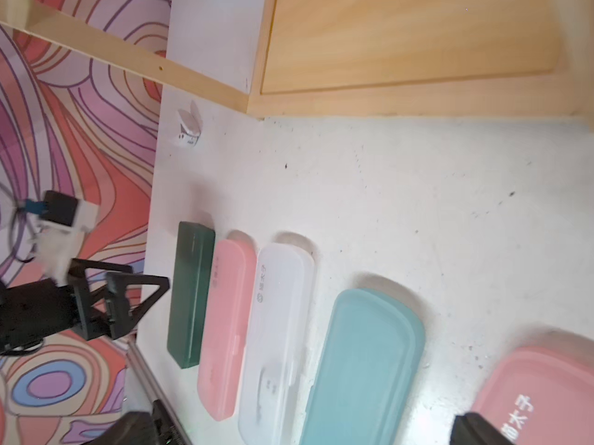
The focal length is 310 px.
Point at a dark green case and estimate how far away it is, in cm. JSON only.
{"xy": [194, 252], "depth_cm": 44.0}
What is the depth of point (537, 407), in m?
0.162
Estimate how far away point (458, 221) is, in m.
0.206
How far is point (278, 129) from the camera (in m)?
0.345
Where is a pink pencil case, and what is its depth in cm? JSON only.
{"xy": [231, 283], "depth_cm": 38.6}
